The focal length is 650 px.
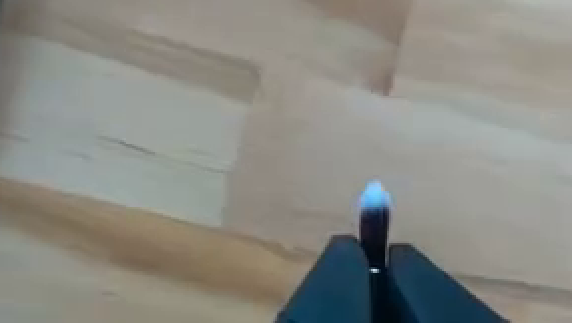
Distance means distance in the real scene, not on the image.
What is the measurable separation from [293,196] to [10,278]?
0.070 metres

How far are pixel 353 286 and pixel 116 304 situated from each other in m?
0.088

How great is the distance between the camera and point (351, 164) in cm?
16.3

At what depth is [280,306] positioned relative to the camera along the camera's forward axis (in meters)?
0.158

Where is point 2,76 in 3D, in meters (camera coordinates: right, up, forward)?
(-0.069, 0.021, 0.161)

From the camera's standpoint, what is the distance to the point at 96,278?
0.157m

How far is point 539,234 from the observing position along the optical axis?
0.164 m

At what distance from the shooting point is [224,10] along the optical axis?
0.544ft

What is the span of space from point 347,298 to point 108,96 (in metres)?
0.101

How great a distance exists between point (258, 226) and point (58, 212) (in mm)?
48

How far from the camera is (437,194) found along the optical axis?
0.537ft

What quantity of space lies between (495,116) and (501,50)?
0.059 feet

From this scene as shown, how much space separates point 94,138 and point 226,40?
4.0 cm

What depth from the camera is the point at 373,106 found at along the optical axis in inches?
6.51

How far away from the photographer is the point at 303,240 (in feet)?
0.527

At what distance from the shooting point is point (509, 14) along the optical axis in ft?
0.558

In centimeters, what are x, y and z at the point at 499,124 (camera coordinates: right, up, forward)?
(5.6, 1.0, 16.7)

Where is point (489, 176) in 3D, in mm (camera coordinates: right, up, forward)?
(53, -4, 165)
